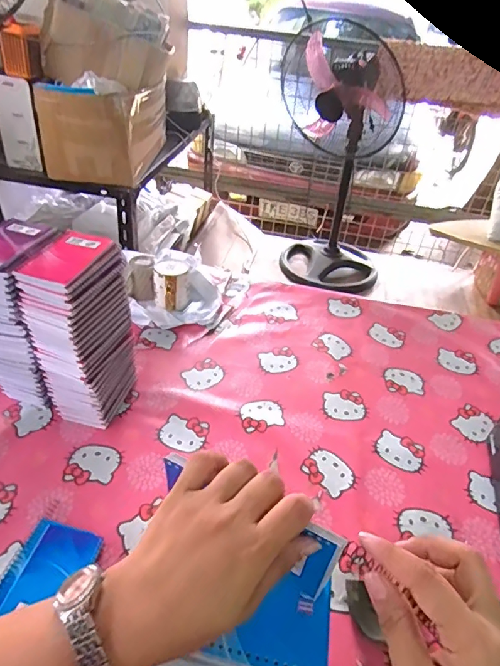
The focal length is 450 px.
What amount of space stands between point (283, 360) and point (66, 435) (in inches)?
16.90

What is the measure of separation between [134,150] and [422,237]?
4.232ft

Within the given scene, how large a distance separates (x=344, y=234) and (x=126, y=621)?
1.933 m

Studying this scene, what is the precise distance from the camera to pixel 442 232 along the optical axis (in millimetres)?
1676

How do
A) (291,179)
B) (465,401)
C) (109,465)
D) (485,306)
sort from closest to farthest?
(109,465)
(465,401)
(485,306)
(291,179)

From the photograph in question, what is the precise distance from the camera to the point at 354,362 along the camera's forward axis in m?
0.937

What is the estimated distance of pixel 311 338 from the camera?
99.0cm

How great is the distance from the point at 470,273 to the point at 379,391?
1249 millimetres

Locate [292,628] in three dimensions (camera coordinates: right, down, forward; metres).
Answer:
(0.030, 0.209, 0.320)

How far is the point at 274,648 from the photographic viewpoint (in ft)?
1.019

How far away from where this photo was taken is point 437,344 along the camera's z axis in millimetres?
1004

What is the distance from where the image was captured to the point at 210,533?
26.8 centimetres

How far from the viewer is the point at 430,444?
79.2 centimetres

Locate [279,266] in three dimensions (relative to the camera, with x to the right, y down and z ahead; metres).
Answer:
(0.122, -0.270, 1.843)

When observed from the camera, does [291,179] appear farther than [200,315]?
Yes

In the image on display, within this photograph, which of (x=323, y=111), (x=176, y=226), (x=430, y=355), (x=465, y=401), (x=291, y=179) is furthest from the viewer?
(x=291, y=179)

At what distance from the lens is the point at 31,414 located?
0.770 metres

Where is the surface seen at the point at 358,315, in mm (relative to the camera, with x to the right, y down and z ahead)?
(254, -41, 1063)

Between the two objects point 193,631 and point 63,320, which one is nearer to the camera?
point 193,631

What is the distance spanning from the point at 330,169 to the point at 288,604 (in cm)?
181.2

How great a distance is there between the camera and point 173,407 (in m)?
0.809

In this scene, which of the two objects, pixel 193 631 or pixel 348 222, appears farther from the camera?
pixel 348 222

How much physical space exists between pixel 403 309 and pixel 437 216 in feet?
3.004
